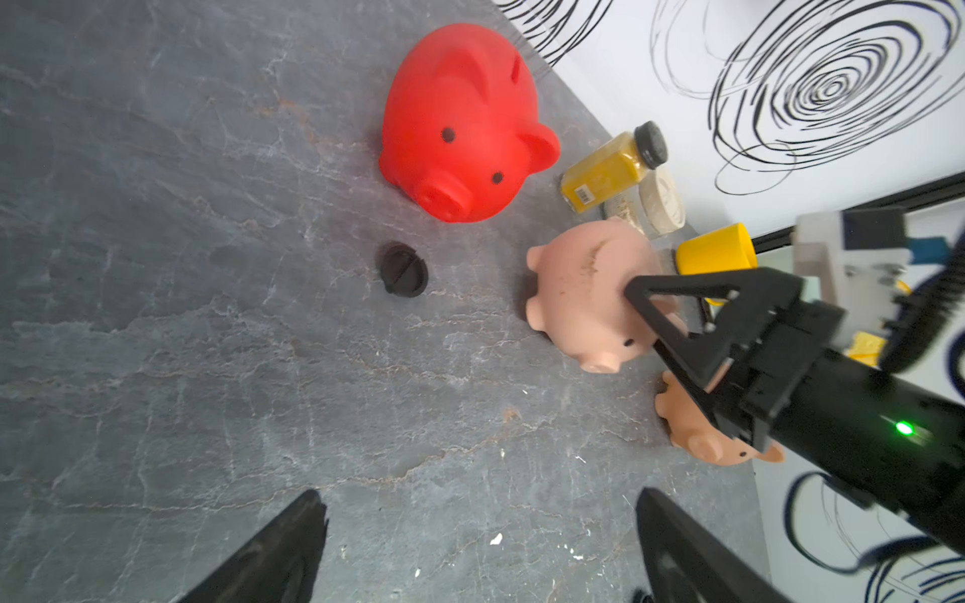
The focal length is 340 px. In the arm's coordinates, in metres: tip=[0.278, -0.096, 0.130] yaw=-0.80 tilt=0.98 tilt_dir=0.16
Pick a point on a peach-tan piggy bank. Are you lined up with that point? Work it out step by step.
Peach-tan piggy bank: at (694, 433)
Spot straight below the gripper: (332, 452)
Offset right in the image ≈ 0.388 m
Offset up in the image ≈ -0.004 m
Image right, in the arm's axes = (cos(yaw), sin(yaw)) = (cos(-0.80), sin(-0.80)) = (0.697, -0.717)
Image up, in the arm's axes = (-sin(yaw), cos(yaw)) = (0.717, 0.697)
Move = offset right × image right + offset up × image up = 0.388 × (0.697, -0.717) + (-0.004) × (0.717, 0.697) = (0.268, -0.281) m
Target = tip + move = (0.278, -0.096) + (0.268, -0.281) = (0.546, -0.377) m
Distance to move = √(0.268² + (-0.281)²) = 0.388 m
Lined up (within 0.02 m)? 0.388 ≥ 0.02, so no
